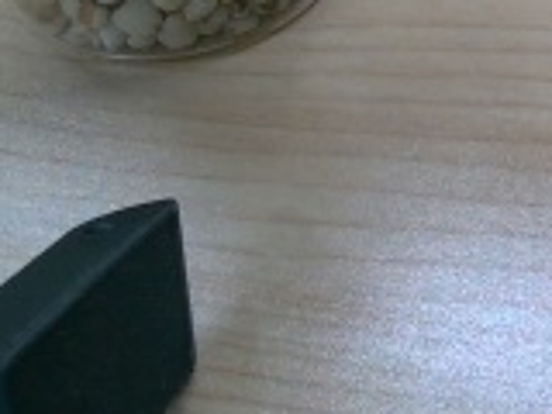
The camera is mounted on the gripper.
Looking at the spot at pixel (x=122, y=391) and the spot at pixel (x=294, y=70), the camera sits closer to the spot at pixel (x=122, y=391).
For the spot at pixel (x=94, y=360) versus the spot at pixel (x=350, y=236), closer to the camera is the spot at pixel (x=94, y=360).
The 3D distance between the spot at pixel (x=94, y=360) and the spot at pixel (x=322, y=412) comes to 3.5 cm.
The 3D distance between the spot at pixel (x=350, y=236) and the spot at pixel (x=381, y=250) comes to 0.5 cm.
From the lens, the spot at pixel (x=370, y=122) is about 11.7 cm away.
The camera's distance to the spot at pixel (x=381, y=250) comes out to 10.7 cm.
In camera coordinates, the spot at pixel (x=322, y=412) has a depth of 9.8 cm.
